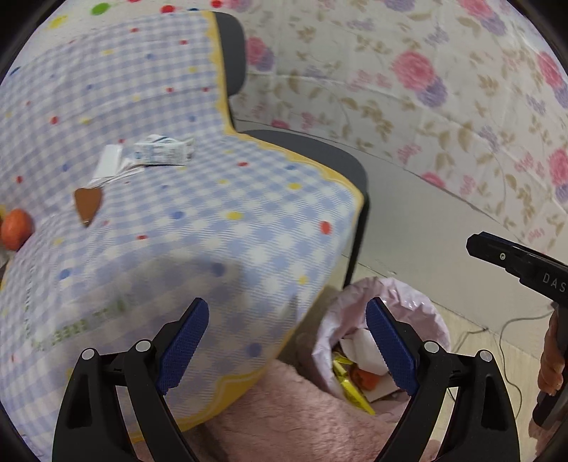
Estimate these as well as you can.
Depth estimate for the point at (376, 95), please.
431mm
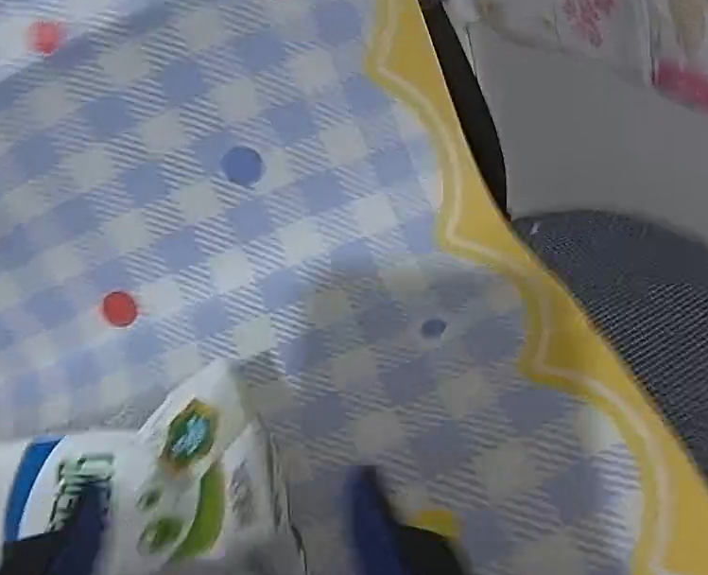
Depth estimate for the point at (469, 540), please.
141mm
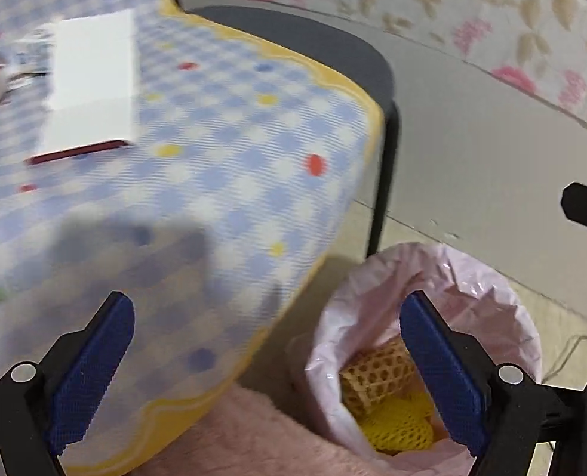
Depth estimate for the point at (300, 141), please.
244mm
